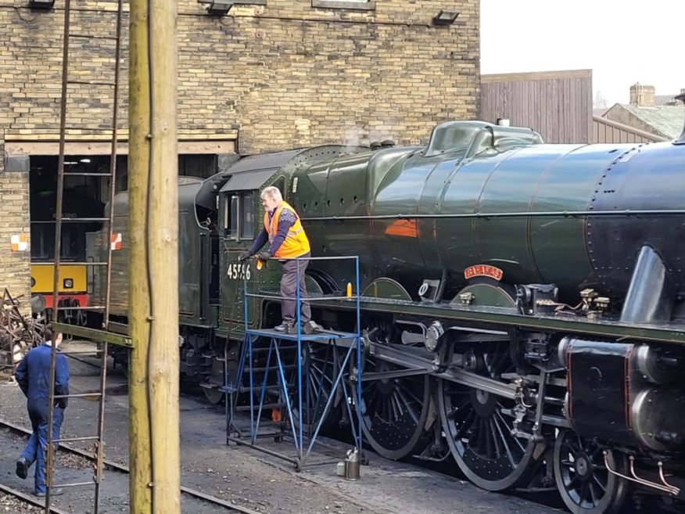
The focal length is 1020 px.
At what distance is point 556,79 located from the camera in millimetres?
17156

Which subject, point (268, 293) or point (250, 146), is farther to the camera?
point (250, 146)

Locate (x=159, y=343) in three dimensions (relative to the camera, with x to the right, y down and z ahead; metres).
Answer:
(-0.73, 0.35, 4.07)

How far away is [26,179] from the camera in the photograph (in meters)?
15.4

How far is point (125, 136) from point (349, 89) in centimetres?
381

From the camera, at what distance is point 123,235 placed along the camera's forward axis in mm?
15602

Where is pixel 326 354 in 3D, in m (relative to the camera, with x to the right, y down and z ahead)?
(-0.17, 1.01, 10.60)

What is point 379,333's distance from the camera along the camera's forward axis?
10156 mm

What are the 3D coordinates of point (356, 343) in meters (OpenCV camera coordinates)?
(0.14, 0.81, 9.59)

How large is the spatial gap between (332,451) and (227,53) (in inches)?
325

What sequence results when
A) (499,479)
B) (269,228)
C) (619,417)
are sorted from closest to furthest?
(619,417) < (499,479) < (269,228)

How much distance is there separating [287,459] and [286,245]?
83.4 inches

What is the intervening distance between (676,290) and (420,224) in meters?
2.74

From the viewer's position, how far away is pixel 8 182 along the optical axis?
602 inches

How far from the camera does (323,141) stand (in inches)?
663

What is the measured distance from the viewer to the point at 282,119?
16.6 m

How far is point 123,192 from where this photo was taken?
16812mm

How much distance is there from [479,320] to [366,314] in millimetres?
2242

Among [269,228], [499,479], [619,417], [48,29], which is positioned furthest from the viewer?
[48,29]

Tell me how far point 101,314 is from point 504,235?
958cm

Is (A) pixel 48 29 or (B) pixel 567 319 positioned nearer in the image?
(B) pixel 567 319

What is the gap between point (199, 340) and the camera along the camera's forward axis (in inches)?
515

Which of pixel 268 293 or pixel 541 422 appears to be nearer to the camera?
pixel 541 422
